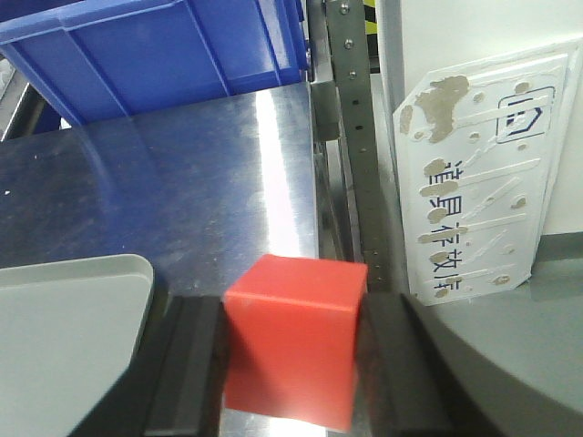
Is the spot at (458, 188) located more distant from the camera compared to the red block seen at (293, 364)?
Yes.
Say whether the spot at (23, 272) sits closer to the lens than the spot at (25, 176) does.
Yes.
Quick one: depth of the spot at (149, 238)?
39.2 centimetres.
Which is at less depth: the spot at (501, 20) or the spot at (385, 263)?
The spot at (501, 20).
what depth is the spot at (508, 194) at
87.5 centimetres.
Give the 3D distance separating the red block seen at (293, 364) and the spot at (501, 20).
69.3 centimetres.
